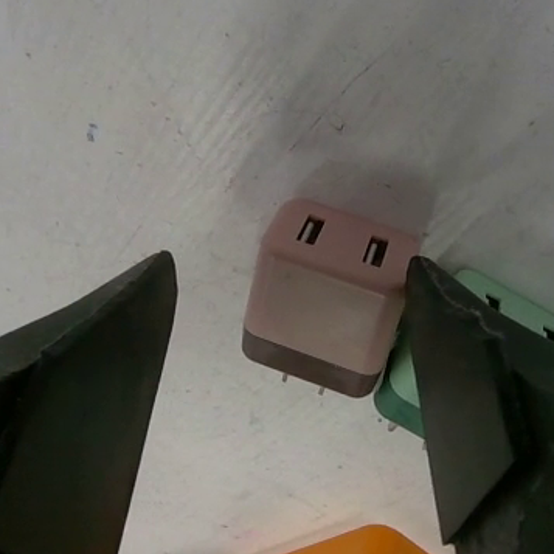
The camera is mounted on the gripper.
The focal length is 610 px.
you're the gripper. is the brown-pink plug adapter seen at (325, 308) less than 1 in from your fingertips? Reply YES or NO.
YES.
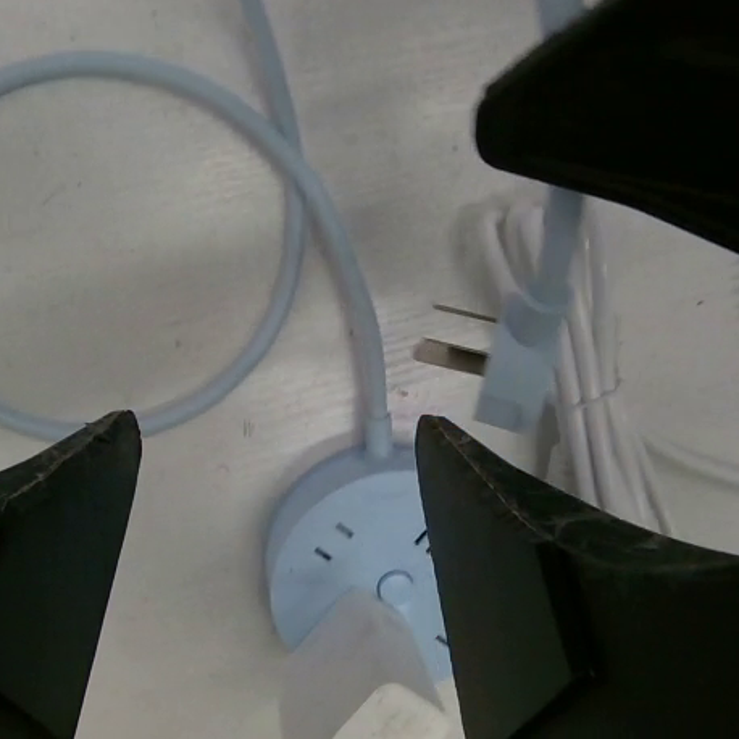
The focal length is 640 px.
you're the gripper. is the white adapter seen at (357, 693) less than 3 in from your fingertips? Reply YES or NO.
NO.
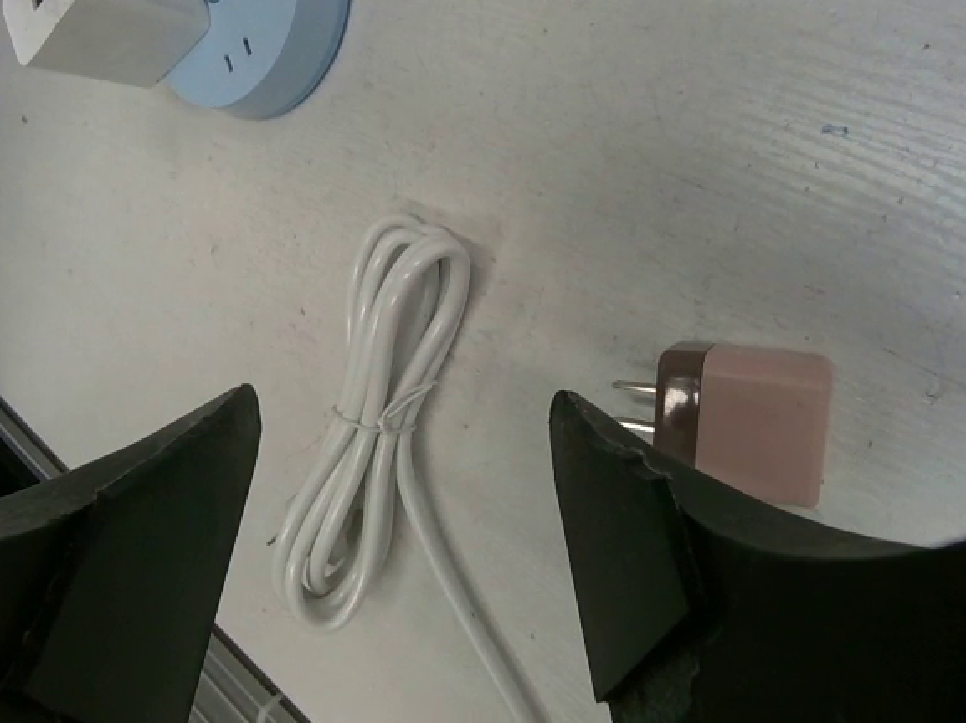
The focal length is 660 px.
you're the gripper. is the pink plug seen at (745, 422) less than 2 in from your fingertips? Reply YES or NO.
NO.
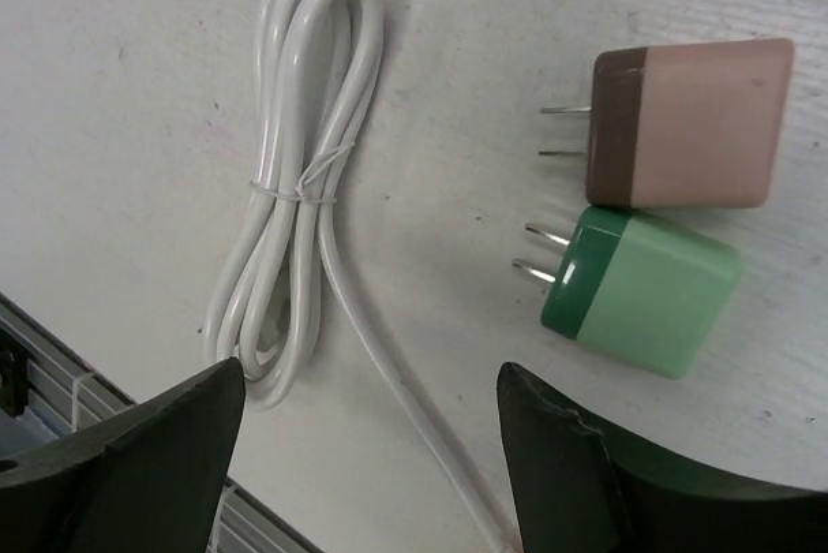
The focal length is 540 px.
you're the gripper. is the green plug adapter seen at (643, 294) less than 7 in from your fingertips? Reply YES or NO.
YES.
